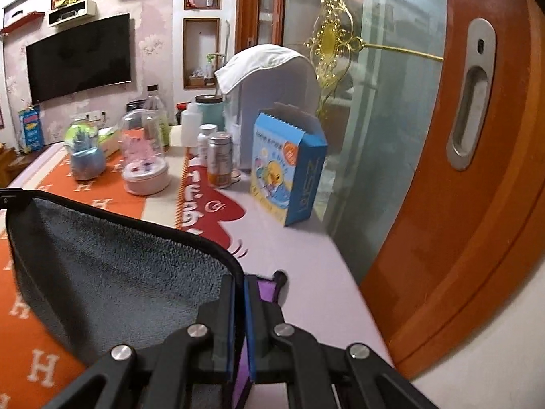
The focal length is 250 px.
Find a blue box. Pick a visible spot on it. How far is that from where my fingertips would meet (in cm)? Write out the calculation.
Where the fingertips would meet: at (240, 284), depth ≈ 12.9 cm
Blue box: at (289, 143), depth ≈ 36.2 cm
Forward = object depth − fingertip depth = 36.2 − 12.9 = 23.3 cm
Right of the fingertips ≈ 7.9 cm
Down from the fingertips ≈ -15.1 cm
Straight-line distance = √(forward² + right² + down²) = √(23.3² + 7.9² + (-15.1)²) = 28.9 cm
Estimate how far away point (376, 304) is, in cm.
31.4
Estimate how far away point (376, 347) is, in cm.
24.9
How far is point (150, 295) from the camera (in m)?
0.152
